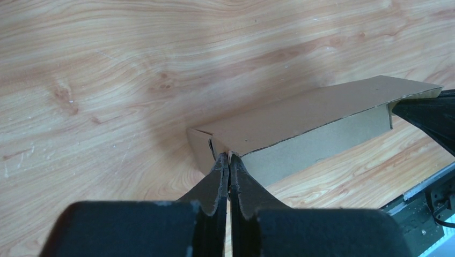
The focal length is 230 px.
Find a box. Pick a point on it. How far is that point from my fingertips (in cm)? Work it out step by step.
Where the fingertips would meet: at (229, 157), depth ~ 14.9 cm
Box: at (318, 123), depth ~ 16.4 cm
Ahead = object depth - fingertip depth = 16.4 - 14.9 = 1.5 cm
Right of the fingertips ~ 6.3 cm
Down from the fingertips ~ -2.3 cm
Straight-line distance = sqrt(ahead**2 + right**2 + down**2) = sqrt(1.5**2 + 6.3**2 + (-2.3)**2) = 6.9 cm
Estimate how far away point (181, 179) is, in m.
0.250
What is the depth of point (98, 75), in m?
0.216
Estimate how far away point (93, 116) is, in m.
0.217
